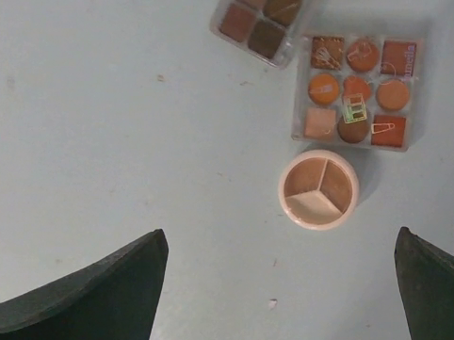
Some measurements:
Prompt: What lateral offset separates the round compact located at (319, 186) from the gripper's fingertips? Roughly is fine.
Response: Right: 24 mm

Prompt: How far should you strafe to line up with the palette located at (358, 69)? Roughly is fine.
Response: Right: 47 mm

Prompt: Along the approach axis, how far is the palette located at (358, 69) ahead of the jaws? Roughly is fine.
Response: About 128 mm

